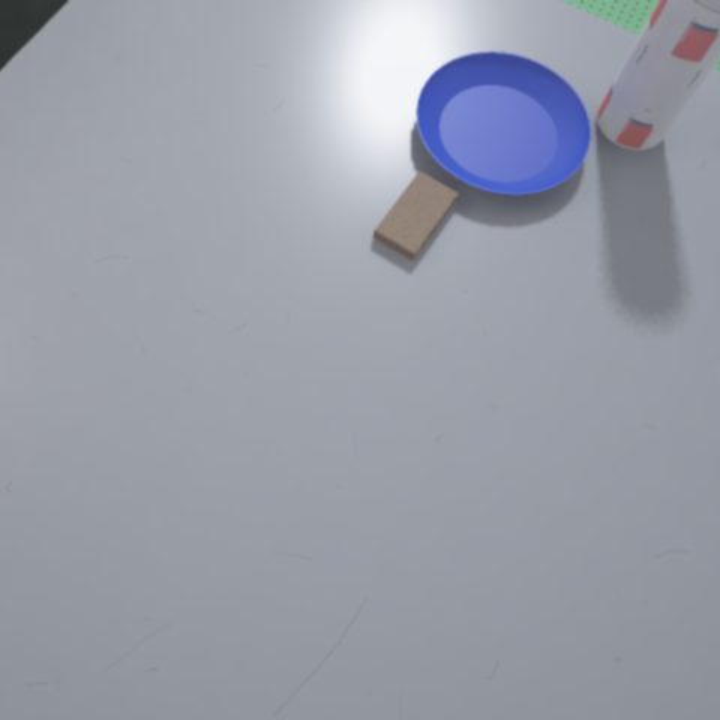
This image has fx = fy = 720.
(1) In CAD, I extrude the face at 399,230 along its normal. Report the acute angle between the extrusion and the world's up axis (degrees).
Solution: 0°.
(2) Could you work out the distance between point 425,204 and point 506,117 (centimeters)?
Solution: 11.0cm.
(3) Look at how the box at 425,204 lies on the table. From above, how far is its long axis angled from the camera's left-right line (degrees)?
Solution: 57°.
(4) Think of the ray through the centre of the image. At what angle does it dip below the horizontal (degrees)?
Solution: 67°.
